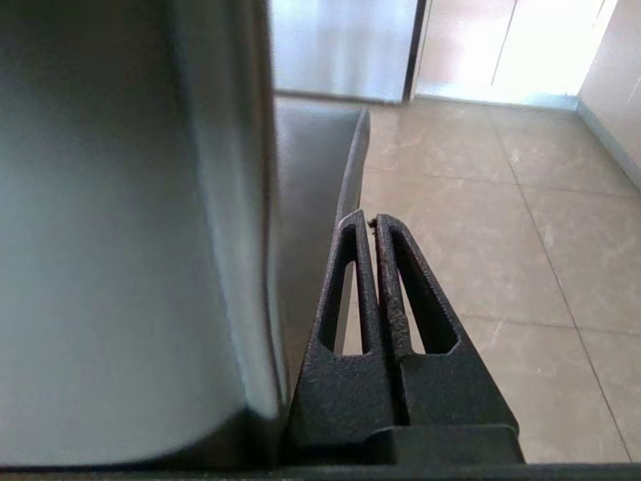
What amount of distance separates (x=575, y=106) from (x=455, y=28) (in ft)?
2.185

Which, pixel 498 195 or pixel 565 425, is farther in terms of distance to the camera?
pixel 498 195

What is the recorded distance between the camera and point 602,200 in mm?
1410

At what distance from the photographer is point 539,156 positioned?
1.631 m

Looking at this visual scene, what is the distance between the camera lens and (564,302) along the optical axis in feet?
3.454

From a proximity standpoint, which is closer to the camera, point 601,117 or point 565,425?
point 565,425

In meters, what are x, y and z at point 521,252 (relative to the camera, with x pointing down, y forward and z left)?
(0.033, 1.197, -0.577)

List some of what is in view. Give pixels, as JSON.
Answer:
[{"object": "backrest", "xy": [77, 234]}]

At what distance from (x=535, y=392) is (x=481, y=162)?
3.163 feet

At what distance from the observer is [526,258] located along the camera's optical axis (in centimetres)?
117.7

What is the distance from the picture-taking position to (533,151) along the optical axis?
1657 mm

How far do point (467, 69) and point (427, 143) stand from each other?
1.541 ft

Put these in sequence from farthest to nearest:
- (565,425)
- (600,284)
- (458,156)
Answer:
(458,156), (600,284), (565,425)

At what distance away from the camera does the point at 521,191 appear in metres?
1.439

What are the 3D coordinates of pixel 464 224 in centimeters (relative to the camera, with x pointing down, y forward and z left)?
(-4.8, 129.1, -44.3)

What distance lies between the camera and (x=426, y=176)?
1.502 metres

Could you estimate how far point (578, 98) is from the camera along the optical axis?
185.9cm

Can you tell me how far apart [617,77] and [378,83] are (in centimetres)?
92.5
